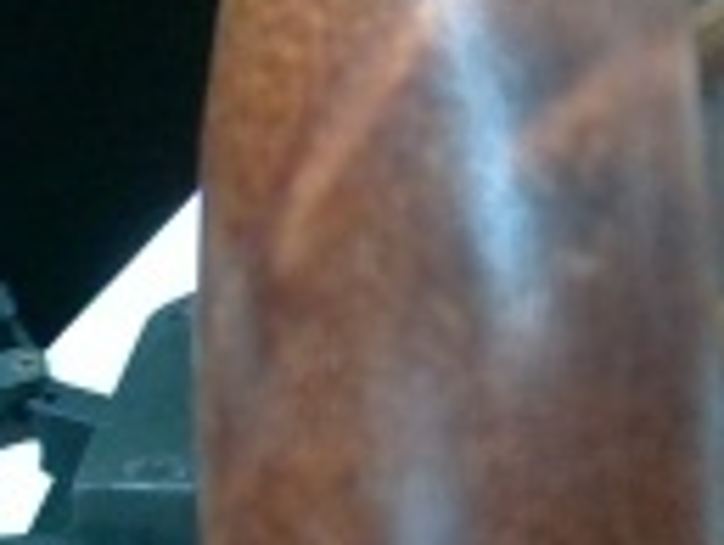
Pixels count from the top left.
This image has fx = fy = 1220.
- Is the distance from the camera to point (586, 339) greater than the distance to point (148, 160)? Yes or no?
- no
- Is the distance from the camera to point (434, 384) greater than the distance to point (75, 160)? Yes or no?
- no
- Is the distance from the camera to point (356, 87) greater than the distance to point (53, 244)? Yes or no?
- no
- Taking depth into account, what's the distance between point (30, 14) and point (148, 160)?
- about 0.21 meters
